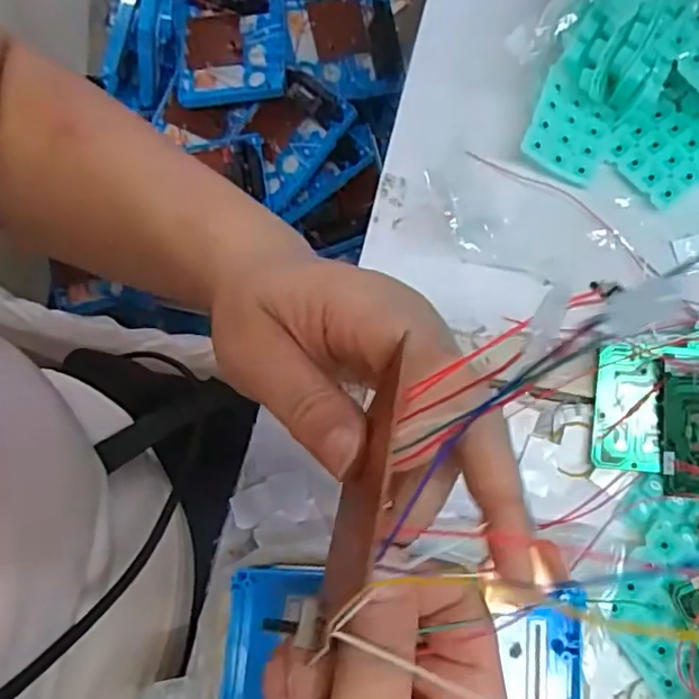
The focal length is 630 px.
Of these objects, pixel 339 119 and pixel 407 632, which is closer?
pixel 407 632

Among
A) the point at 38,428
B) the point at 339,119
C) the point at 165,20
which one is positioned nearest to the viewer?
the point at 38,428

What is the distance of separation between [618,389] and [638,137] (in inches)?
6.13

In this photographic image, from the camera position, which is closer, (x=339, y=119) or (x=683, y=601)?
(x=683, y=601)

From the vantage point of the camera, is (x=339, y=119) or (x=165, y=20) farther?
(x=165, y=20)

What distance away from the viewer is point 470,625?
7.32 inches

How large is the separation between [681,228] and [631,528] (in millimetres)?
177

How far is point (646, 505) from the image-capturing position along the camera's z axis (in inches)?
12.21

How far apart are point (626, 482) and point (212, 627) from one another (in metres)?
0.222

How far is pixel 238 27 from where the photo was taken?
2.828 ft

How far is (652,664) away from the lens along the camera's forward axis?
10.90 inches

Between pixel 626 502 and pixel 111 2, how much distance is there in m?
1.042

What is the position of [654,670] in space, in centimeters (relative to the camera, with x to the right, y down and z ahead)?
(15.2, 16.0, 27.9)

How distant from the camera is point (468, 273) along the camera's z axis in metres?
0.364

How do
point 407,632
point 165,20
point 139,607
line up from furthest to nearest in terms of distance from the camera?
point 165,20
point 139,607
point 407,632

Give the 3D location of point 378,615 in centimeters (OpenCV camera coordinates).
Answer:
(0.8, 7.2, 16.4)

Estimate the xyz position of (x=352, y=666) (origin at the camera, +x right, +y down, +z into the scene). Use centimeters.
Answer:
(0.1, 8.4, 16.1)

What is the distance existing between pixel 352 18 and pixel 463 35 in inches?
21.20

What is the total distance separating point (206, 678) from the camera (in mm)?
294

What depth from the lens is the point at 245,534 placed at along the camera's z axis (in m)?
0.342

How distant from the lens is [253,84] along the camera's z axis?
0.833m

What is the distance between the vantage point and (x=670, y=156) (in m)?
0.353

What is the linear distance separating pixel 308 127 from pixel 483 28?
1.382 ft
